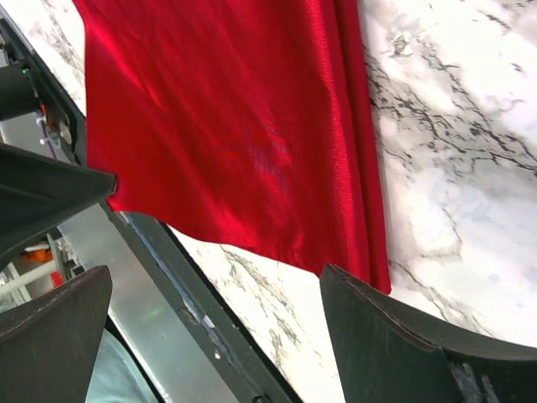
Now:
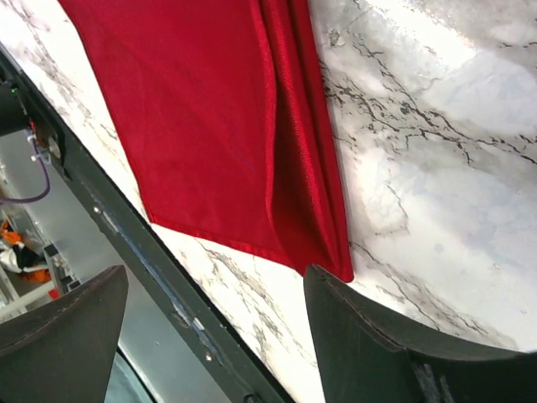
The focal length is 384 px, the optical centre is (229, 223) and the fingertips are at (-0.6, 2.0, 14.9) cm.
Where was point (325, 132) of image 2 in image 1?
[367, 141]
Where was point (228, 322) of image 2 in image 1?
[242, 324]
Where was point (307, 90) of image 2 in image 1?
[351, 95]
